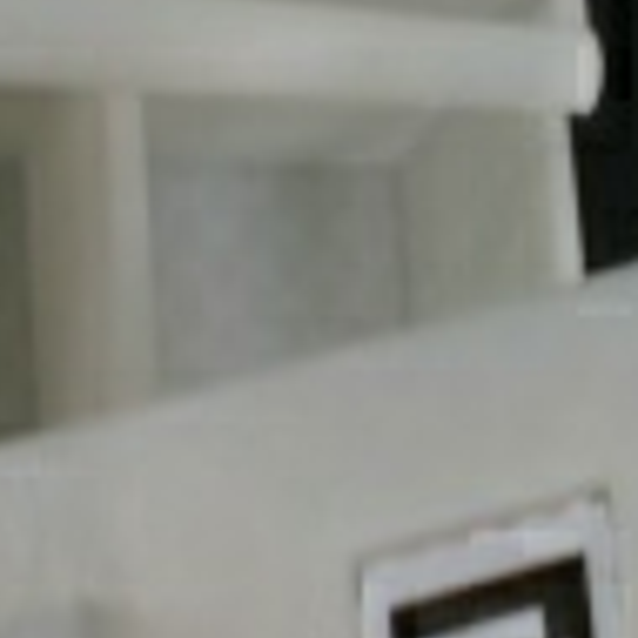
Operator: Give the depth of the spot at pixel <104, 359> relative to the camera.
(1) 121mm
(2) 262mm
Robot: 1
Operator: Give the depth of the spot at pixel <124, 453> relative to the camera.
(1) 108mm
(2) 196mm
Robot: 1
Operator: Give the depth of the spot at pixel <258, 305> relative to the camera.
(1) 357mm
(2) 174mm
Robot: 2
